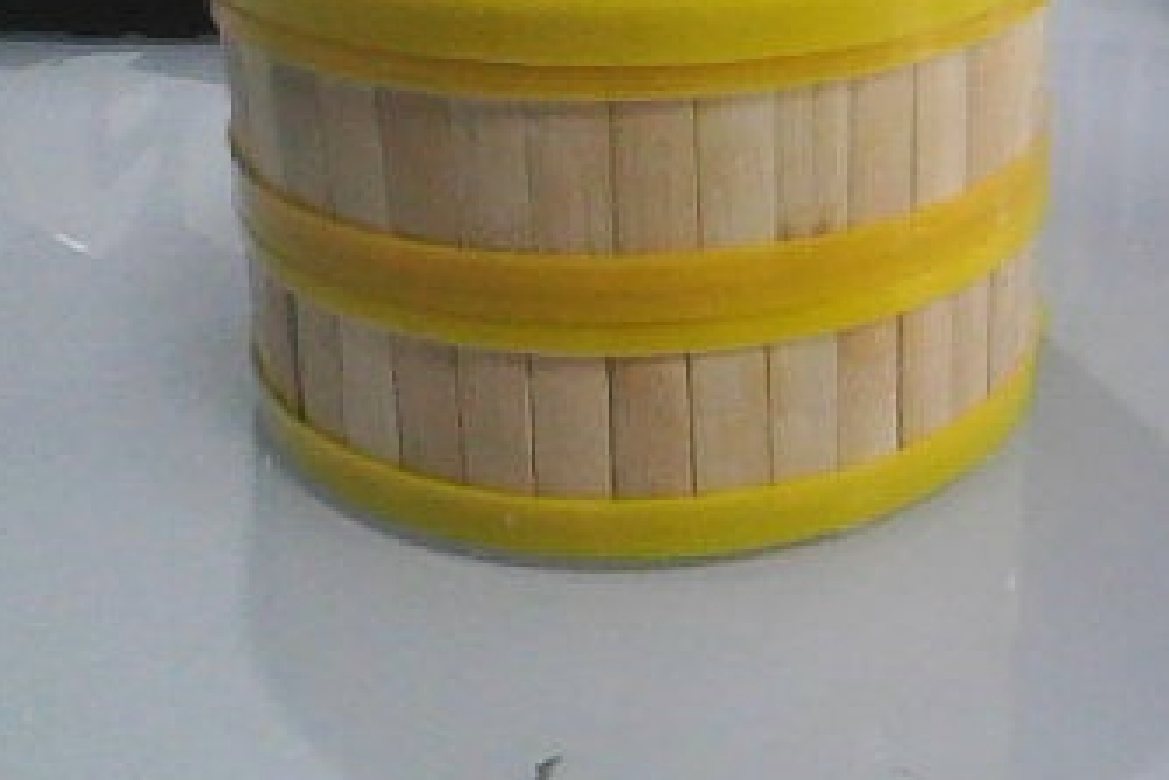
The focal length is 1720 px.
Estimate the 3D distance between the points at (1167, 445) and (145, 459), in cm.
26.8
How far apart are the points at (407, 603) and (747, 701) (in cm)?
8.5
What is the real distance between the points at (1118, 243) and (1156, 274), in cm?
2.6
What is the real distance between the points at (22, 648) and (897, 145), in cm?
22.3
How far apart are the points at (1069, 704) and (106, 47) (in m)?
0.571
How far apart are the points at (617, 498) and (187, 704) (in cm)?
10.1
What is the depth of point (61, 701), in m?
0.363
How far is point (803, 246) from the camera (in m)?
0.380
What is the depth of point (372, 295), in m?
0.392
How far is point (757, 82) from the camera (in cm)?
36.4
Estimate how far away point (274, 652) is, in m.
0.378
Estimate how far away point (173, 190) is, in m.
0.613
